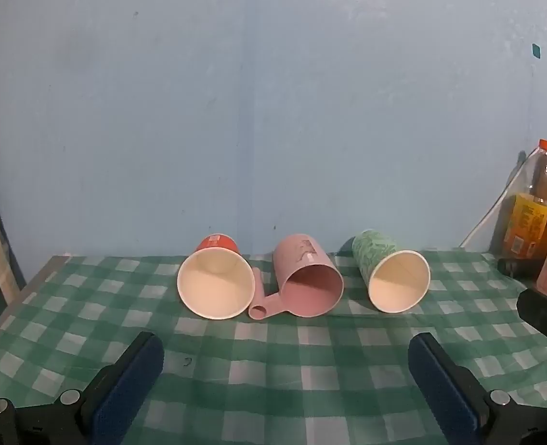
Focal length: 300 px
Q: depth of the spot at <297, 219>
Roughly is fine.
A: about 468mm
Q: depth of the wall at <261, 91>
Roughly is fine.
A: about 389mm
Q: depth of the spot at <229, 191>
Roughly is fine.
A: about 442mm
Q: depth of the checked tablecloth at <286, 385>
Roughly is fine.
A: about 246mm
Q: depth of the spot at <121, 37>
Roughly is fine.
A: about 334mm
